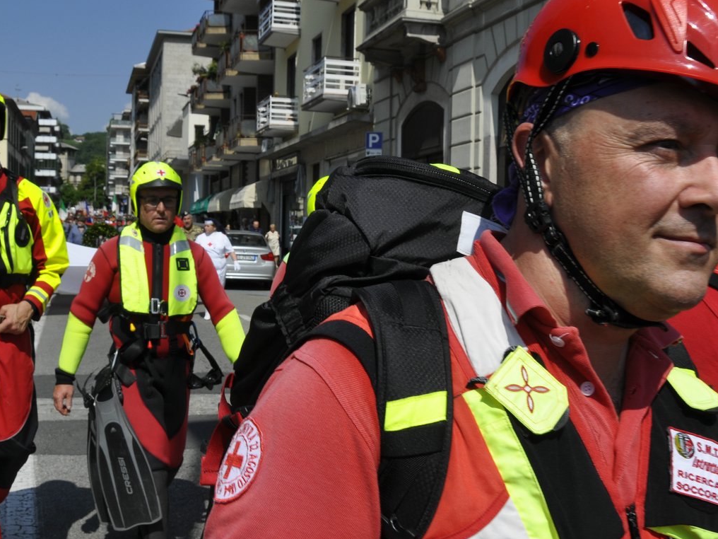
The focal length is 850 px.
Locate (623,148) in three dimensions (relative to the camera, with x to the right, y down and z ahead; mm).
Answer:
(401, -184, 1293)

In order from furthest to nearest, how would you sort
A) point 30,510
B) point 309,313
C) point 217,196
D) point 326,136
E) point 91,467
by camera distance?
point 217,196
point 326,136
point 30,510
point 91,467
point 309,313

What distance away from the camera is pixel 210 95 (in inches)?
1713

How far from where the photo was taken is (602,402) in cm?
137

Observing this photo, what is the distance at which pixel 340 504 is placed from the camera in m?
1.10

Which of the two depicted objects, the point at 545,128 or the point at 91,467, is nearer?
the point at 545,128

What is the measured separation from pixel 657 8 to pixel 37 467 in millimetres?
5786

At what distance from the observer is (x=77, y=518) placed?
5.03 metres

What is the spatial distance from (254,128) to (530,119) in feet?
118

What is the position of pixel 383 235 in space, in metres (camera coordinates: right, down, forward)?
(0.04, -0.06, 1.45)

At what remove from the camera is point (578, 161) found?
4.36ft

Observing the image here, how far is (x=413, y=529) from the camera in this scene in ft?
3.75

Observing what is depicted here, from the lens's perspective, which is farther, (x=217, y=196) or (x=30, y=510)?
(x=217, y=196)

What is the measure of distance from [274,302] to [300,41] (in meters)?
30.6

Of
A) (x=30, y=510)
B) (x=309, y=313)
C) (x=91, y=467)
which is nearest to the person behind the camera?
(x=309, y=313)

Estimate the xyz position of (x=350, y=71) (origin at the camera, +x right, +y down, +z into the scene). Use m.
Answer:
(-0.24, -5.78, 25.03)

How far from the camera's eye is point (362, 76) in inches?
961

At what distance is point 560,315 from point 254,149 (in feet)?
119

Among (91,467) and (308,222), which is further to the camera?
(91,467)

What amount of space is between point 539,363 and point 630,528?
0.29m

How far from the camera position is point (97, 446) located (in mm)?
4193

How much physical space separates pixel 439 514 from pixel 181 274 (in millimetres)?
3492

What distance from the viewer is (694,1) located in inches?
52.4
